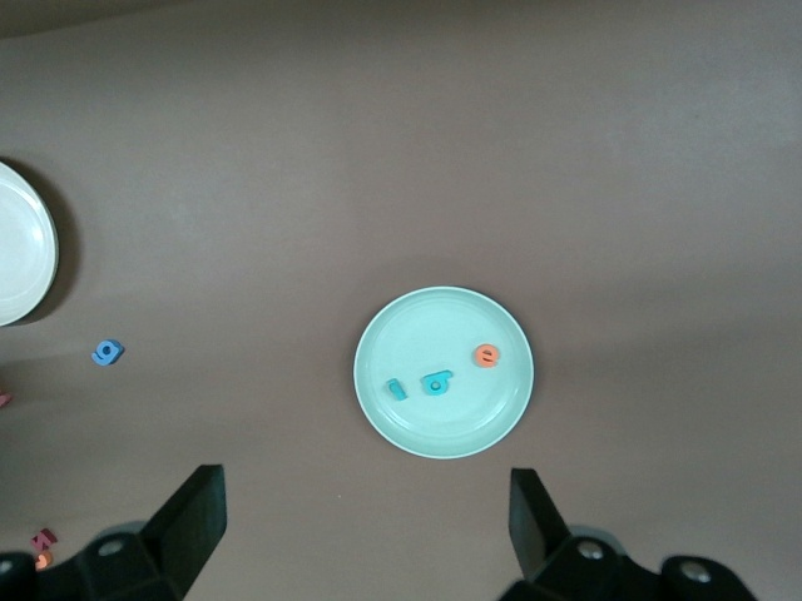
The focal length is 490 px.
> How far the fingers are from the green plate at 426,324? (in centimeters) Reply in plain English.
Roughly 38.8 centimetres.
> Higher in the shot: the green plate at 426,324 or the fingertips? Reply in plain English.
The green plate at 426,324 is higher in the shot.
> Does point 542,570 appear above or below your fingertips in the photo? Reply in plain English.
In the photo, point 542,570 is below the fingertips.
